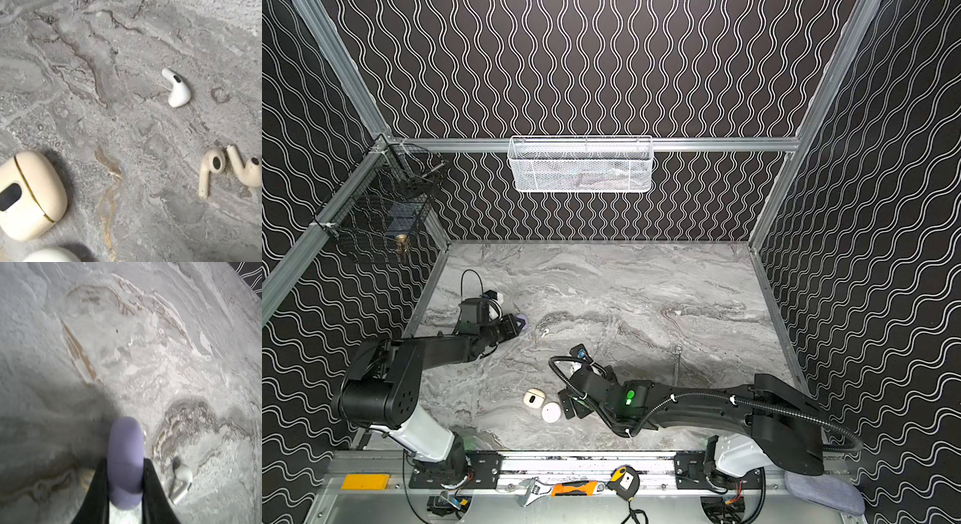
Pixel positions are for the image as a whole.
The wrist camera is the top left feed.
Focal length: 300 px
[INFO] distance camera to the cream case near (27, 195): 19.5 cm.
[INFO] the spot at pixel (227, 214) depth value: 18.0 cm.
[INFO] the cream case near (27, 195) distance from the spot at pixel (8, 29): 15.7 cm.
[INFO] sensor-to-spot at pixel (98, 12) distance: 26.8 cm.
